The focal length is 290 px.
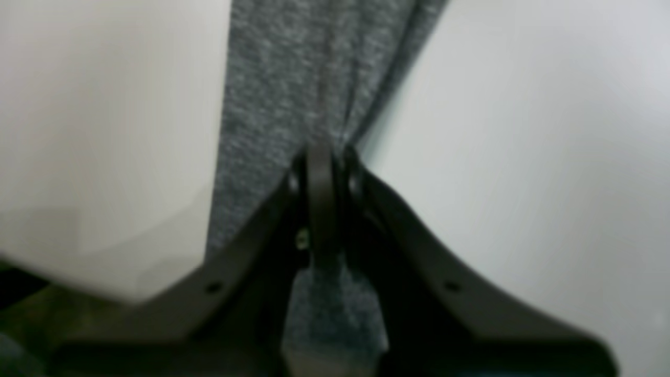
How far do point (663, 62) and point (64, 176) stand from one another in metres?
0.239

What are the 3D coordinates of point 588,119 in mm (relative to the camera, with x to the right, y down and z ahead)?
(91, -25, 102)

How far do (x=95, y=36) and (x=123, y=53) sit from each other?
0.013 meters

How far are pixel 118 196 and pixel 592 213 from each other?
19.0 centimetres

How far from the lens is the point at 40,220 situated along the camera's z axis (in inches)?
5.11

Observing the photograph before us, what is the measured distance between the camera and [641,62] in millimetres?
98

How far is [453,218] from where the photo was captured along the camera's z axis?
0.365 feet

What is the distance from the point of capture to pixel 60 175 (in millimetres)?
126

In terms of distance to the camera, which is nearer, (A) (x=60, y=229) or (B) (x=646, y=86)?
(B) (x=646, y=86)

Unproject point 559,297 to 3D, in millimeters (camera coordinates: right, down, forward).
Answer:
(87, 42, 111)

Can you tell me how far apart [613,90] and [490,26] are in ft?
0.162

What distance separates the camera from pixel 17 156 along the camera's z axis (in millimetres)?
126

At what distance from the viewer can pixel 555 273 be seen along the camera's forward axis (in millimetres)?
109

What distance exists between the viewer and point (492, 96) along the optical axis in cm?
10.4

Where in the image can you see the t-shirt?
(294, 78)

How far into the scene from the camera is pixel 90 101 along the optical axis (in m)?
0.119
